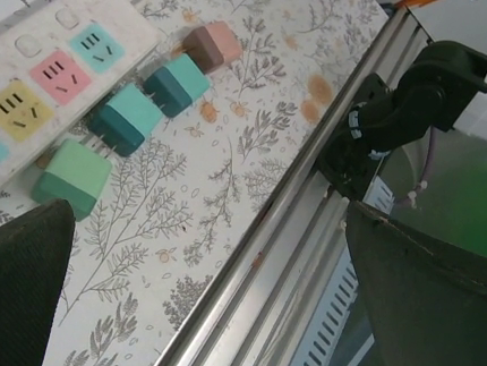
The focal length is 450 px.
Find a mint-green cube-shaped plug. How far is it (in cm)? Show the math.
Position in the image: (76, 175)
Edge pixels: (48, 166), (99, 196)
Span in pixels = sqrt((99 - 48)^2 + (196 - 166)^2) = 59 px
Actual span ≈ 4.0 cm
Distance from the camera = focal length * actual span / span in pixels = 450 * 4.0 / 59 = 30.5 cm
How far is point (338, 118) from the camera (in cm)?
53.2
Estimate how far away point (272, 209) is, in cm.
43.1
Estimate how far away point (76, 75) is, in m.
0.329
